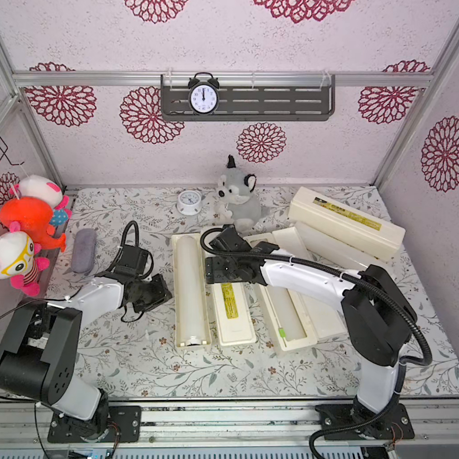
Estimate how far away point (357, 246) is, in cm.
103.0
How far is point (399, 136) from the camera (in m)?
1.100
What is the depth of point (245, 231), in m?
1.109
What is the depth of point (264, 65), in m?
0.942
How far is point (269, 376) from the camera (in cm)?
82.8
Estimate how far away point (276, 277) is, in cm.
62.9
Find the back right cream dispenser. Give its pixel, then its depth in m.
(384, 239), 0.987 m
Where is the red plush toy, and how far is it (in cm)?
(33, 217), 89.9 cm
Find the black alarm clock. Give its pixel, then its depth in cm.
(203, 96), 91.7 cm
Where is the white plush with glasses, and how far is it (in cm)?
(12, 256), 81.6 cm
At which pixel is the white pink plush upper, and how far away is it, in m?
(39, 187), 0.960 m
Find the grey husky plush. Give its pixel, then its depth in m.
(236, 190), 0.974 m
